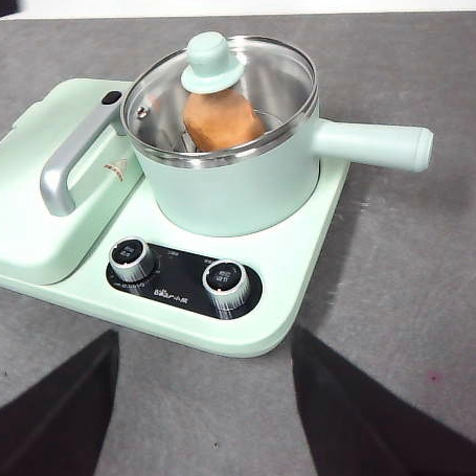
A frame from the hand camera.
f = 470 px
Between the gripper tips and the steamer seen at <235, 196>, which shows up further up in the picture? The steamer seen at <235, 196>.
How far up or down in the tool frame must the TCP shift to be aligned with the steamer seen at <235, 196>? 32 mm down.
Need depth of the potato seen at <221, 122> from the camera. 365 mm.
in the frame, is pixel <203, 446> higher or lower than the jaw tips Lower.
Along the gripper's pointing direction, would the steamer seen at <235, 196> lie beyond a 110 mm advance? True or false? True.
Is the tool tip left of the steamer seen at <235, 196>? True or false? True.
